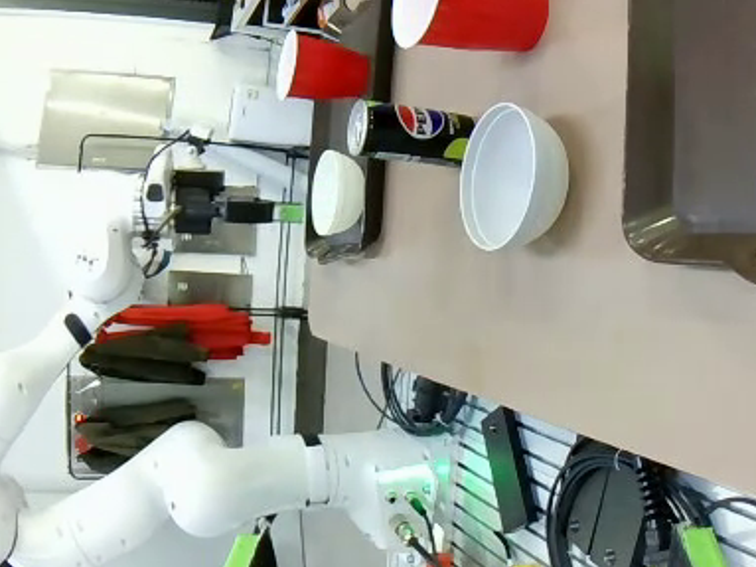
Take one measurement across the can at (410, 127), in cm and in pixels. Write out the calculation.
Physical size ≈ 5.0 cm
Edges: (407, 161), (413, 106)
Size in pixels = √((413 - 407)² + (161 - 106)²) = 55 px
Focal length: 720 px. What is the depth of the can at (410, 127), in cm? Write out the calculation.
Depth = focal length × physical size / size in pixels = 720 × 5.0 / 55 = 65.5 cm
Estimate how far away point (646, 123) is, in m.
0.420
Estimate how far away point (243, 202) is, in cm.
93.4
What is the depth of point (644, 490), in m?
0.609
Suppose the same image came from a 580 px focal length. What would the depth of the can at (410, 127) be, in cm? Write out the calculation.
Depth = focal length × physical size / size in pixels = 580 × 5.0 / 55 = 52.7 cm
